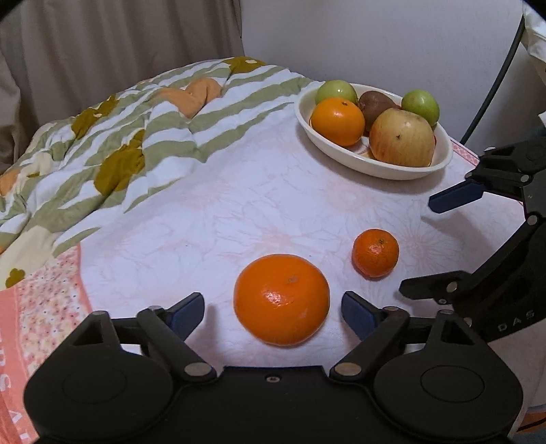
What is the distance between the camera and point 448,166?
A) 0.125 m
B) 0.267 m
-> B) 0.267 m
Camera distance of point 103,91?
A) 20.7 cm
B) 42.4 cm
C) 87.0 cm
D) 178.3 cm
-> C) 87.0 cm
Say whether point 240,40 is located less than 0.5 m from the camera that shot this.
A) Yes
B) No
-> B) No
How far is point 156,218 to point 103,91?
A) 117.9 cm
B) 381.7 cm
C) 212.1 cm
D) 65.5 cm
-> A) 117.9 cm
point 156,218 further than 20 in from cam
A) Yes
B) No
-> B) No
